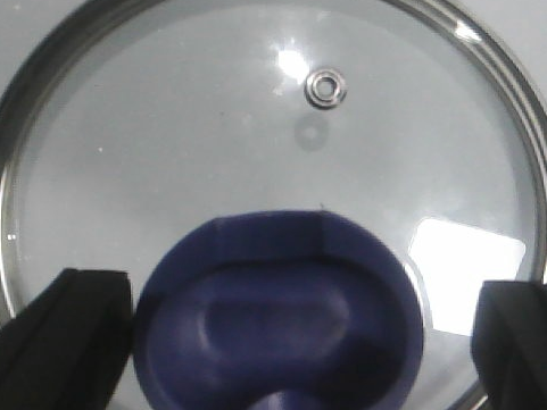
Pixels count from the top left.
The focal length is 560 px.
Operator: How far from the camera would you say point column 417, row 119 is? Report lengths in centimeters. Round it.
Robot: 16cm
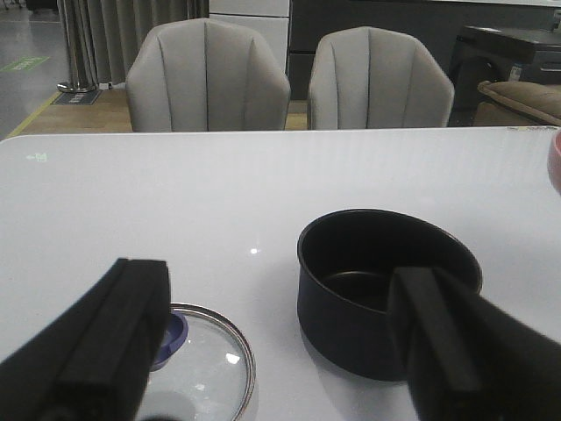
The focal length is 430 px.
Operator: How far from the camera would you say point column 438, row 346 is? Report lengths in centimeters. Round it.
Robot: 8cm
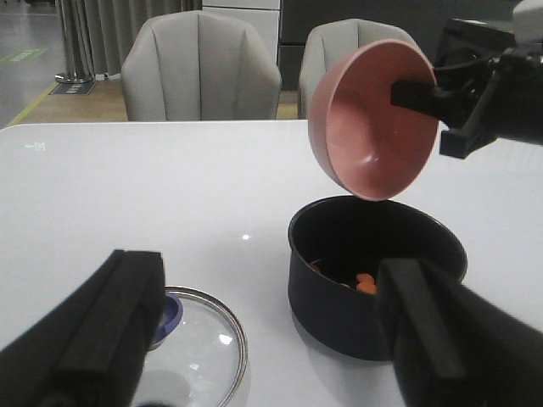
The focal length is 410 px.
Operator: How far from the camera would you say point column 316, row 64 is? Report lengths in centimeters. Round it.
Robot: 131cm
